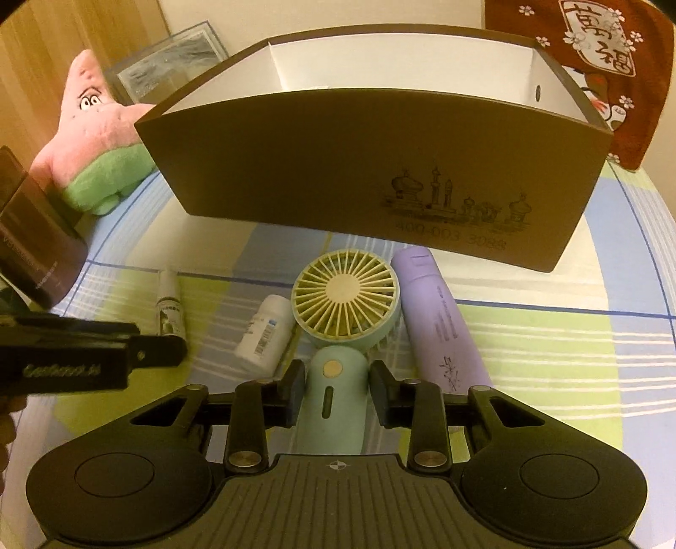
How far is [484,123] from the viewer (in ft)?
0.413

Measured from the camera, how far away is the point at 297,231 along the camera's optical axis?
0.255 meters

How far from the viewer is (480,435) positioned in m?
0.070

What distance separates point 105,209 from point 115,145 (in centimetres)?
9.4

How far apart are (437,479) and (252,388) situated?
0.196 ft

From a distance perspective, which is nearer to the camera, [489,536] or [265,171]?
[489,536]

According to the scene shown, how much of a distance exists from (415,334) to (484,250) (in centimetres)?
8.3

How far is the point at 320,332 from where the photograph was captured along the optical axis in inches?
5.76

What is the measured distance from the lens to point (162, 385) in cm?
19.8

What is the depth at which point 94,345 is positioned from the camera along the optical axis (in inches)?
3.94

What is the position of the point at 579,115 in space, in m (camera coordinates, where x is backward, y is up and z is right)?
(-0.131, 0.111, 0.153)

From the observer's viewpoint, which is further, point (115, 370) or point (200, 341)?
point (200, 341)

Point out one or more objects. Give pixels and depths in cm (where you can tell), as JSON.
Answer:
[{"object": "open brown box", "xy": [372, 168], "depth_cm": 17.9}, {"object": "clear case", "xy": [168, 68]}, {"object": "purple bottle", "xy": [439, 320], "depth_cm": 17.1}, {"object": "mint hand fan", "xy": [344, 295], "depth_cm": 15.4}, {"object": "white pill bottle", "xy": [265, 333], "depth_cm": 18.1}, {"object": "red printed cloth", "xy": [599, 63]}]

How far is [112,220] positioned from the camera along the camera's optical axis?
1.109 ft

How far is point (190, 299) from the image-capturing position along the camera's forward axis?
239 millimetres

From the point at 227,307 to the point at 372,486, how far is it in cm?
19.9

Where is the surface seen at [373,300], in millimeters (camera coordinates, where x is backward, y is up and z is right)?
(-149, -4, 18)

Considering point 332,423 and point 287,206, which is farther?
point 287,206
